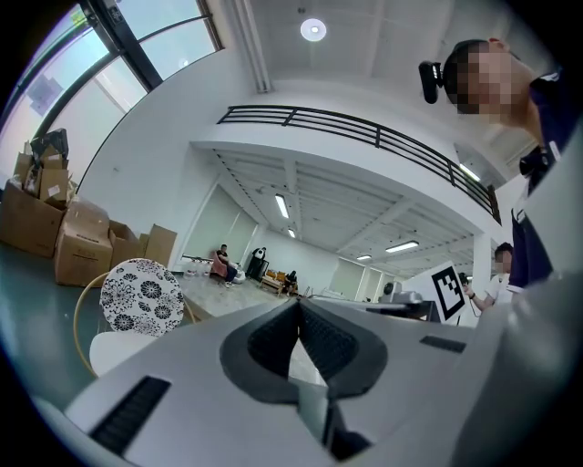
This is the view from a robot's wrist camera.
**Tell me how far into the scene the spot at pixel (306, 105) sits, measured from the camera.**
About 2.16 m

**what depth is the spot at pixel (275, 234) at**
About 6.42 m

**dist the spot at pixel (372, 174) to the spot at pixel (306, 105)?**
About 2.10 m

